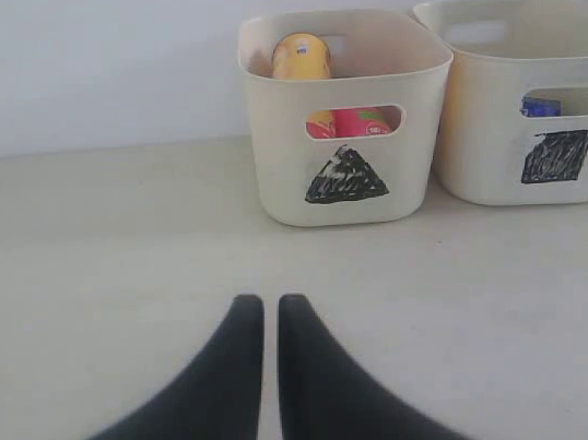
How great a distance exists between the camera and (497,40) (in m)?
0.660

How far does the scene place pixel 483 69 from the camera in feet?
1.457

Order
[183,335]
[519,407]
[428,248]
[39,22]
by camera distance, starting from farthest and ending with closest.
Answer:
[39,22], [428,248], [183,335], [519,407]

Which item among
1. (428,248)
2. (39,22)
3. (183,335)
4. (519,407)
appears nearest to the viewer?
(519,407)

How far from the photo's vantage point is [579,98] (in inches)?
20.22

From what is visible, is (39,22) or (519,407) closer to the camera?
(519,407)

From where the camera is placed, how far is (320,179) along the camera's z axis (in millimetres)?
473

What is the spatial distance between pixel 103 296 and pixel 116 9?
346mm

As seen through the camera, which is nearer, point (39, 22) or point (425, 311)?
point (425, 311)

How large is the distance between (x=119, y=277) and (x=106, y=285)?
13 millimetres

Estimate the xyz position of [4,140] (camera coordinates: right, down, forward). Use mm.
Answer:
(-366, -101, 673)

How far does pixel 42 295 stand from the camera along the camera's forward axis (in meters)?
0.446

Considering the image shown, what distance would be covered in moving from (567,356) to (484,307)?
2.45 inches

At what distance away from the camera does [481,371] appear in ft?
1.182

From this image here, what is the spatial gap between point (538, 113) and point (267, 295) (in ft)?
0.956

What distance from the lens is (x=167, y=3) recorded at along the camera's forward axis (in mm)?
608

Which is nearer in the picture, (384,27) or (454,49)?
(454,49)

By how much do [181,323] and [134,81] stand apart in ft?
1.199

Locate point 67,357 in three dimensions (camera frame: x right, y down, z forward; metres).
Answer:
(-0.163, 0.099, 0.387)

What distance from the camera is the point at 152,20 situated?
61.6 cm

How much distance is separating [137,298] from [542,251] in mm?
338

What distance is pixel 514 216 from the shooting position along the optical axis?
50.8cm

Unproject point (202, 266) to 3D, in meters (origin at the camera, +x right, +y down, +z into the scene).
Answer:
(-0.080, 0.041, 0.467)
